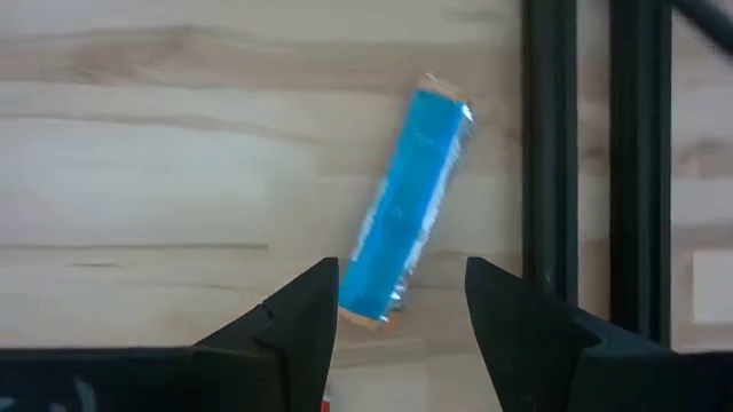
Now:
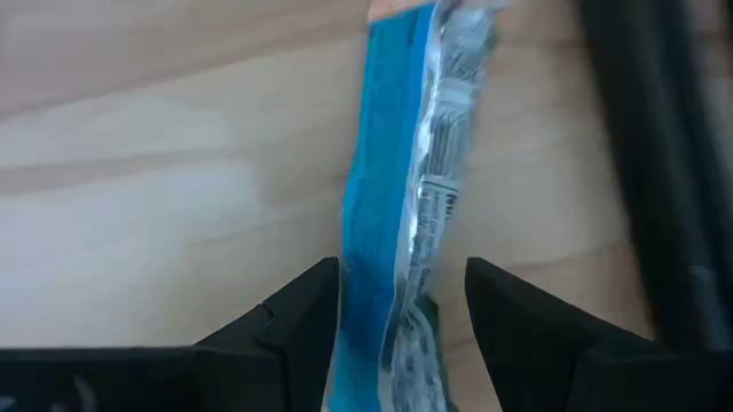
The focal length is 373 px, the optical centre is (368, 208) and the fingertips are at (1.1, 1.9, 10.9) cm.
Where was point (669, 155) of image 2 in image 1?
[549, 204]
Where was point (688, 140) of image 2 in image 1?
[561, 197]
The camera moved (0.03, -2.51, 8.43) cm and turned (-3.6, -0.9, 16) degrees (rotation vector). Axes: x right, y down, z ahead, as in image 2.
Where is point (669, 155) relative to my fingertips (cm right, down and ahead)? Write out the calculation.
Match in image 1: (549, 204)
Lens distortion: small
Without the rotation = (549, 204) rotated by (3.6, 0.9, -16) degrees = (546, 129)
Parallax in x = 546 − 669 = -123 px
Pixels from centre = 546 − 368 = 178 px
Depth = (focal length × move right − pixels from centre × move ahead) ÷ parallax = (373 × 0.03 − 178 × 8.43) ÷ (-123) = (11.19 − 1500.54) ÷ (-123) = -1489.35 ÷ (-123) = 12.1 cm
Right of the camera ≈ 9.9 cm
Down from the camera ≈ -1.8 cm
Offset = (right, down, depth) − fingertips = (9.9, -1.8, 12.1) − (1.1, 1.9, 10.9) = (8.8, -3.7, 1.2) cm
Between the fingers? no
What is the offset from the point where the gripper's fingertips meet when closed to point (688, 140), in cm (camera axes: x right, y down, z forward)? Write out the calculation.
Match in image 1: (561, 197)
Lens distortion: small
Without the rotation = (561, 197) rotated by (3.6, 0.9, -16) degrees = (556, 119)
Parallax in x = 556 − 688 = -132 px
Pixels from centre = 556 − 368 = 188 px
Depth = (focal length × move right − pixels from centre × move ahead) ÷ parallax = (373 × 0.03 − 188 × 8.43) ÷ (-132) = (11.19 − 1584.84) ÷ (-132) = -1573.65 ÷ (-132) = 11.9 cm
Right of the camera ≈ 10.4 cm
Down from the camera ≈ -2.2 cm
Offset = (right, down, depth) − fingertips = (10.4, -2.2, 11.9) − (1.1, 1.9, 10.9) = (9.3, -4.1, 1.0) cm
Between the fingers? no
